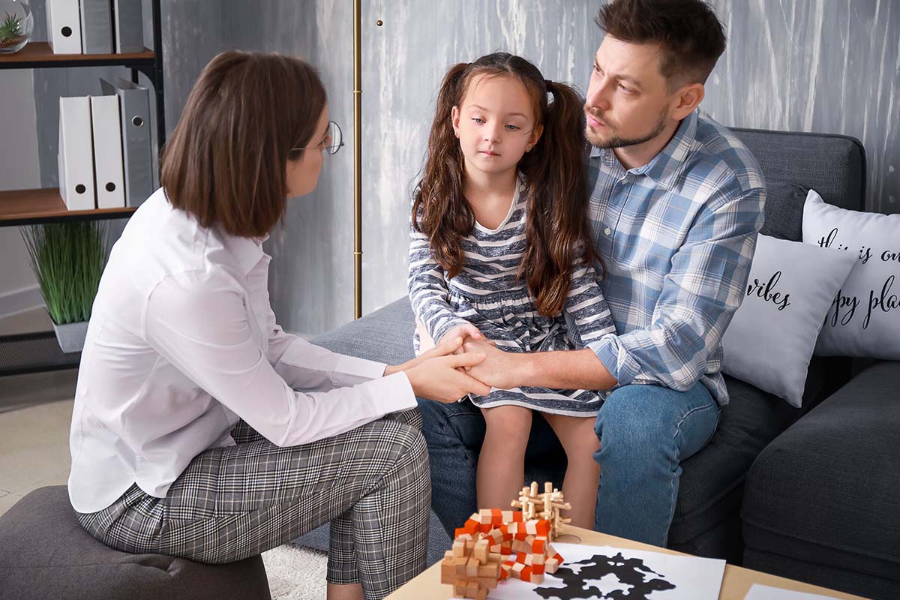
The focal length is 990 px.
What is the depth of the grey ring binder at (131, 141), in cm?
288.5
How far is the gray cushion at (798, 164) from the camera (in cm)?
225.0
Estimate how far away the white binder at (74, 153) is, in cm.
282.6
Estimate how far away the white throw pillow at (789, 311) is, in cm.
208.2
